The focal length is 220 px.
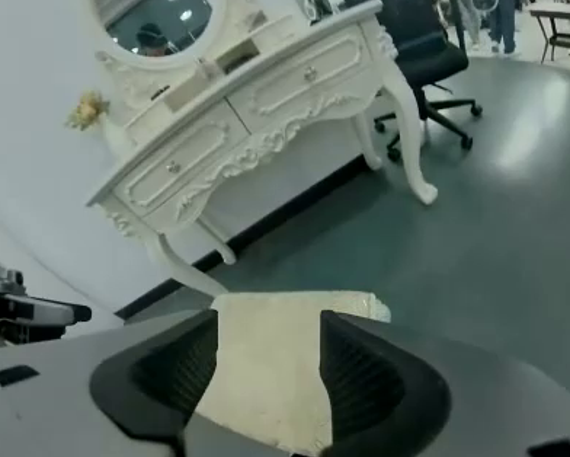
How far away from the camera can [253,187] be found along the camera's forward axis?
108.4 cm

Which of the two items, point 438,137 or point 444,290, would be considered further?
point 438,137

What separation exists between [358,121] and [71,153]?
1.363 meters

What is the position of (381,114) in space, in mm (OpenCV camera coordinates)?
(659, -743, 1297)

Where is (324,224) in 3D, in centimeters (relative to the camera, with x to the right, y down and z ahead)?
(19.8, -1.6, 108.8)

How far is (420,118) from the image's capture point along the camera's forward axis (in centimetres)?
111.7

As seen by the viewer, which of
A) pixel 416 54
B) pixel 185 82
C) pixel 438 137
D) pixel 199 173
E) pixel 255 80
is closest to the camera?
pixel 255 80

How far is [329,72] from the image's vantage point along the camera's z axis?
1.551 feet

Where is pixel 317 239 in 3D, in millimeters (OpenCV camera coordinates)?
(156, 53, 1052)

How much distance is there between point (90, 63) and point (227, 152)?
0.752m

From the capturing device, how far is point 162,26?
57.1cm

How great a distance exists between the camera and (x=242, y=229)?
1.207 m

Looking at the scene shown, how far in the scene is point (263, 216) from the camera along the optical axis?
119.8cm

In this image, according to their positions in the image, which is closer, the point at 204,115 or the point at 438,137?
the point at 204,115

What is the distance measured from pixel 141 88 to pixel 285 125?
0.644m

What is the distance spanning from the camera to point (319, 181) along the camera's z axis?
1.175 m

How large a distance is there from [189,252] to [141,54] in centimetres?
99.4

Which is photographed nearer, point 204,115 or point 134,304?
point 204,115

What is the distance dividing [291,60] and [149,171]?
1.490ft

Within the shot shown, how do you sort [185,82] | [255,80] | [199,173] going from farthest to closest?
[185,82] > [199,173] > [255,80]

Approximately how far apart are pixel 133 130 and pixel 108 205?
33.6 centimetres

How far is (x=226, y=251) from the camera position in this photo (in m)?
1.145

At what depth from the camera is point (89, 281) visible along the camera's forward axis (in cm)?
113.9
